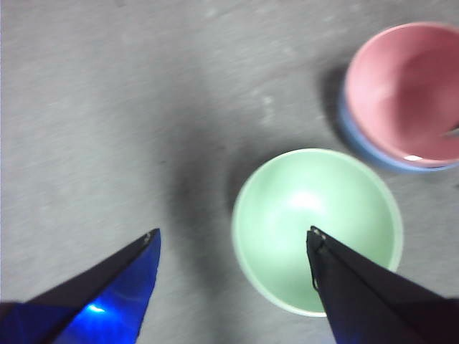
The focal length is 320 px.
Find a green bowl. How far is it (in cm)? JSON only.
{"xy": [301, 201], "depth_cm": 36.9}
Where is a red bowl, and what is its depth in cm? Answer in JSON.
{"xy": [406, 93], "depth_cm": 39.3}
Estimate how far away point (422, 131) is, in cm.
37.6
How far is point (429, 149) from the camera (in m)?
0.36
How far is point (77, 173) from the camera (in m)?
0.40
